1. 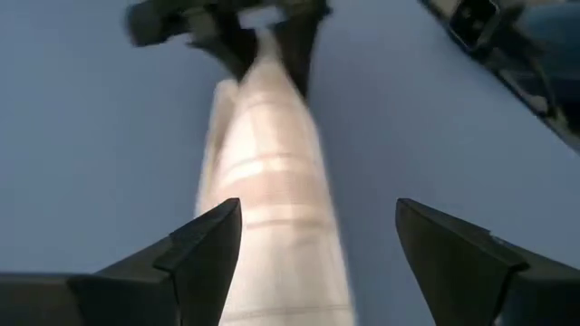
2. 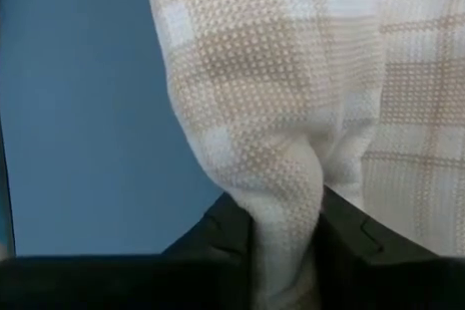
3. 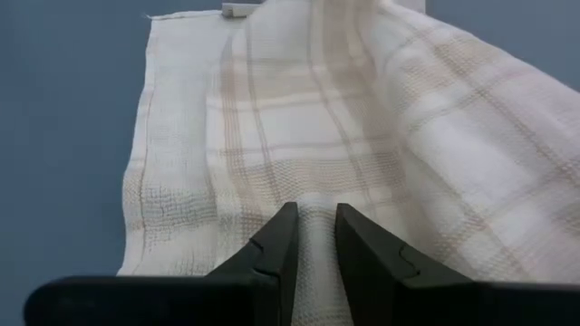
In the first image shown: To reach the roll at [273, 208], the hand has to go left.
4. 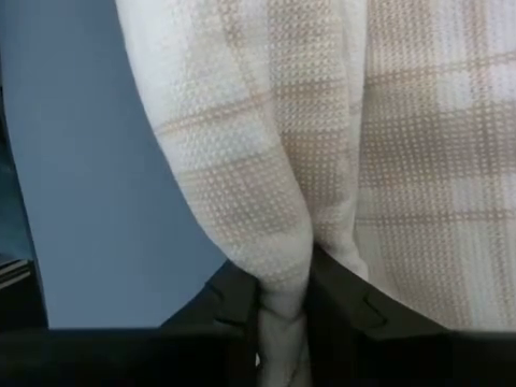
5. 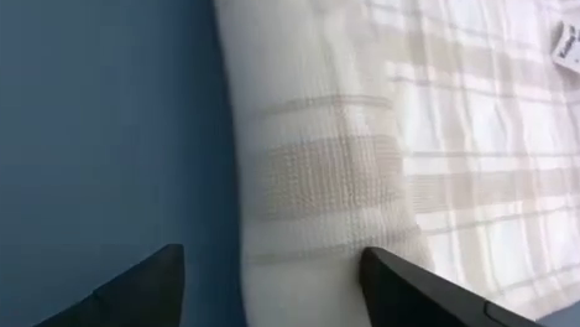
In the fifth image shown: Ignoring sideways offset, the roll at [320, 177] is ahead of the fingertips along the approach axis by 11 millimetres.
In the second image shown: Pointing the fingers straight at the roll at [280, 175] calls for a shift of 4 millimetres to the left and 21 millimetres up.
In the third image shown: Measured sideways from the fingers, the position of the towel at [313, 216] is 2 millimetres to the left.
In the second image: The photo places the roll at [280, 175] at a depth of 72 millimetres.
